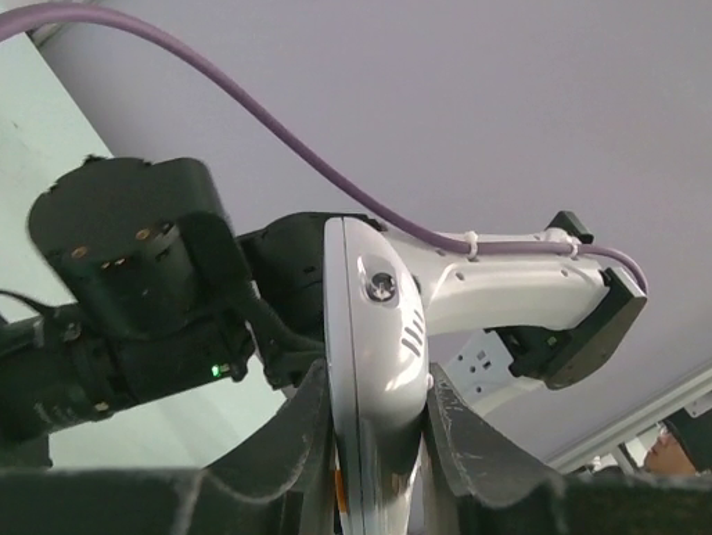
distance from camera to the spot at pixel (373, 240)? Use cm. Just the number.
12.4

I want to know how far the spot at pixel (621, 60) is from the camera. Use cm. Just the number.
75.9

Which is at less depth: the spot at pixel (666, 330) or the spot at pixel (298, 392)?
spot at pixel (298, 392)

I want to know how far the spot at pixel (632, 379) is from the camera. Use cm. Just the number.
80.6

